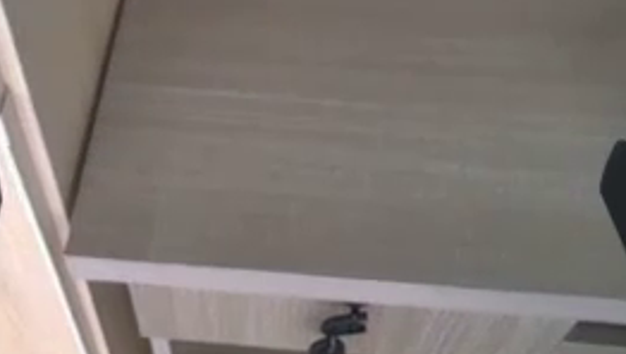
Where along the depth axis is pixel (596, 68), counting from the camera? 21.8 inches, roughly.
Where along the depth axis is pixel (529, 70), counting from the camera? 21.5 inches, roughly.
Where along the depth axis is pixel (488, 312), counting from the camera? 19.8 inches, roughly.
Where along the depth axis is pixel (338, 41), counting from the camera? 21.4 inches, roughly.
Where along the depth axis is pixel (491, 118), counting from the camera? 20.4 inches, roughly.
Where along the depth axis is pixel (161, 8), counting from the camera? 21.4 inches, roughly.
